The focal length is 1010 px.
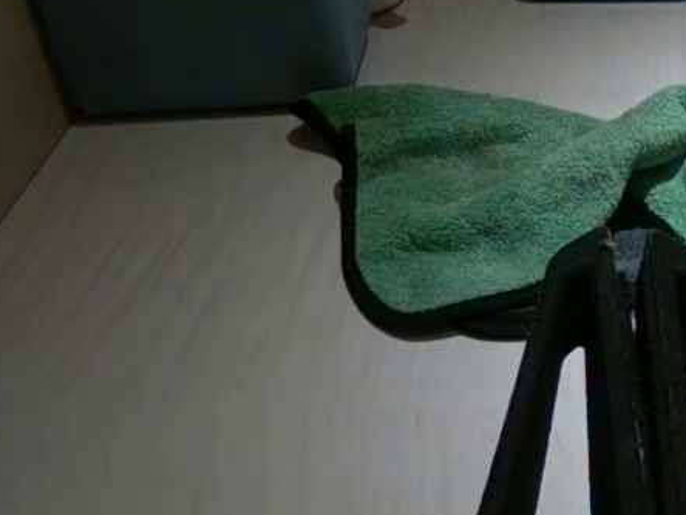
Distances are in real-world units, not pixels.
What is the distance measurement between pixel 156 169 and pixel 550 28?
0.876 feet

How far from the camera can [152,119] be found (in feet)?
2.005

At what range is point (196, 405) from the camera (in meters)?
0.405

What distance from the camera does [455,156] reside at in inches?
19.41

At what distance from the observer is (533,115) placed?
508 millimetres

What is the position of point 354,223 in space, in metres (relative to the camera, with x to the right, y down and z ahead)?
(0.008, -0.016, 0.477)

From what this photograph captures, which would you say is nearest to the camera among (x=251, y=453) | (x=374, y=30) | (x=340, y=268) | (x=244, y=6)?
(x=251, y=453)

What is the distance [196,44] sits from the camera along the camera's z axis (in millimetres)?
575

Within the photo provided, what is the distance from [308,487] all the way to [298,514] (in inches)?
0.45

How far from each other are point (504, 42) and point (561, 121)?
0.151 metres

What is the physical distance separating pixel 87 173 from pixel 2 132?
4.6 cm

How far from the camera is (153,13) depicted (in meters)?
0.567

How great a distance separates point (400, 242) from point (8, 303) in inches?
7.06

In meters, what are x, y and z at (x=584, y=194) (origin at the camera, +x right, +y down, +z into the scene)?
(0.104, -0.027, 0.420)

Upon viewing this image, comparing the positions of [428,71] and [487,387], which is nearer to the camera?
[487,387]

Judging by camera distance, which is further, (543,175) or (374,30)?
(374,30)

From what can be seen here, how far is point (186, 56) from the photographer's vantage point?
580 mm

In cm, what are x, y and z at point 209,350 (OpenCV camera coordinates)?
(-5.3, 3.9, 43.3)

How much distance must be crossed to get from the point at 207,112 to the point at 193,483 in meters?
0.285

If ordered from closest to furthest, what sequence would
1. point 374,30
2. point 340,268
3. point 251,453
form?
point 251,453 → point 340,268 → point 374,30

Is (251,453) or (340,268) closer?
(251,453)

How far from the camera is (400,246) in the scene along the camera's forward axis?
0.448 m

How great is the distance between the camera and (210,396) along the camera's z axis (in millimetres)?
409
